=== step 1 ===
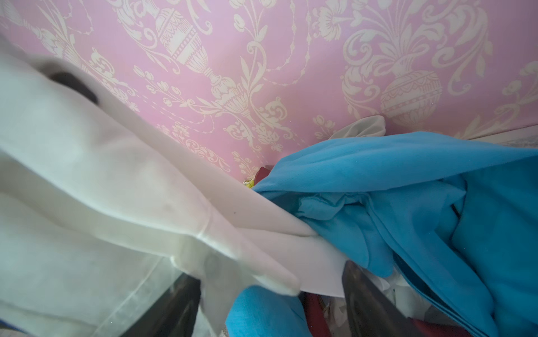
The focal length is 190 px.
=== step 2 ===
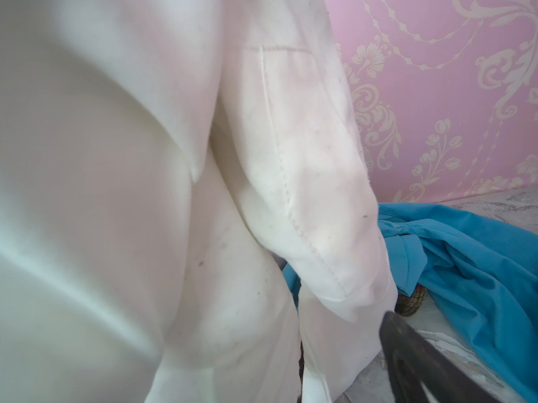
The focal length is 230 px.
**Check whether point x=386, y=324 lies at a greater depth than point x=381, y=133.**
no

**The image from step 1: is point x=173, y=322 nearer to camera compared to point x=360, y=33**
yes

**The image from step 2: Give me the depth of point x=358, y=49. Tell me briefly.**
The scene depth at point x=358, y=49 is 33.5 cm.

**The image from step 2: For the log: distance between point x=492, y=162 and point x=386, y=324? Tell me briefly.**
The straight-line distance between point x=492, y=162 and point x=386, y=324 is 46.9 cm.

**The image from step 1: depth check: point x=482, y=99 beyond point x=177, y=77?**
no

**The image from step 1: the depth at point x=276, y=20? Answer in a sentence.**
From where the picture was taken, point x=276, y=20 is about 26.8 cm away.

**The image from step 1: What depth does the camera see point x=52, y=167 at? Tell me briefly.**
The camera sees point x=52, y=167 at a depth of 6.2 cm.

